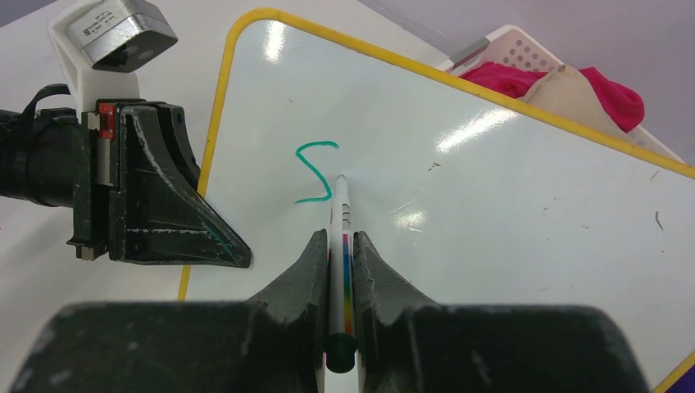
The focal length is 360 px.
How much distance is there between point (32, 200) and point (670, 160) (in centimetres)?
36.7

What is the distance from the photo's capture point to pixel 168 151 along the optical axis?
0.726 feet

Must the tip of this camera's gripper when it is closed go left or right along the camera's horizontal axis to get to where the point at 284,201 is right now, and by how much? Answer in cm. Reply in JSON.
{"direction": "left", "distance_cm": 3.7}

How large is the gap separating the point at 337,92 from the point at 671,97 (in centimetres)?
50.3

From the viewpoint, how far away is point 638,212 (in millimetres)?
193

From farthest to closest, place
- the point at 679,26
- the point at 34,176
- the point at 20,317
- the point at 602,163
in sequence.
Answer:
the point at 679,26 > the point at 20,317 > the point at 34,176 > the point at 602,163

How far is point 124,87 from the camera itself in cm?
22.1

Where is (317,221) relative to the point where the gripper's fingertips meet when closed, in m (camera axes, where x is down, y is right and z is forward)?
(-0.002, -0.016, 0.074)

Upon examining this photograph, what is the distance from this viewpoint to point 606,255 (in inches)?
7.99

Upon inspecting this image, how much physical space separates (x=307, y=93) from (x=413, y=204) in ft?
0.282

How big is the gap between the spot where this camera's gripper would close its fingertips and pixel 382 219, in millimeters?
66

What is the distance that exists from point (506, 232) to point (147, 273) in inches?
12.71

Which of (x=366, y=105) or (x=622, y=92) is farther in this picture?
(x=622, y=92)

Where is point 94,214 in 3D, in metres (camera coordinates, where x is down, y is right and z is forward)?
(0.010, -0.148, 0.208)

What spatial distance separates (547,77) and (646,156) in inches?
10.92

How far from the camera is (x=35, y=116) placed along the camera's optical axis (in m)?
0.216

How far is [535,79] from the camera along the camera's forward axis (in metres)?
0.461

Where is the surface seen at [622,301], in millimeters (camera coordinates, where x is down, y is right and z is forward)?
(63, 168, 213)

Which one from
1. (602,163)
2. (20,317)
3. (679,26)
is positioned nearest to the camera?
(602,163)

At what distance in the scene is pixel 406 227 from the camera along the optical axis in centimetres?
21.0

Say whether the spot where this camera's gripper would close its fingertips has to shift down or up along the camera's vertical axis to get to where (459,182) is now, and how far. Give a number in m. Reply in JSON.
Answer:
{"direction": "up", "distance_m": 0.025}

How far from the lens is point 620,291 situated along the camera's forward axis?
210 millimetres

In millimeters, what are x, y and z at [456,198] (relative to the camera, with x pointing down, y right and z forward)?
(0, 62, 198)

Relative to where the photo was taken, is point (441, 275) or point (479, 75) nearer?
point (441, 275)

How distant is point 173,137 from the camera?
236mm

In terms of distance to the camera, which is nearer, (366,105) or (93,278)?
(366,105)

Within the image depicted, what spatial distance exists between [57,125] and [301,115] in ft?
0.497
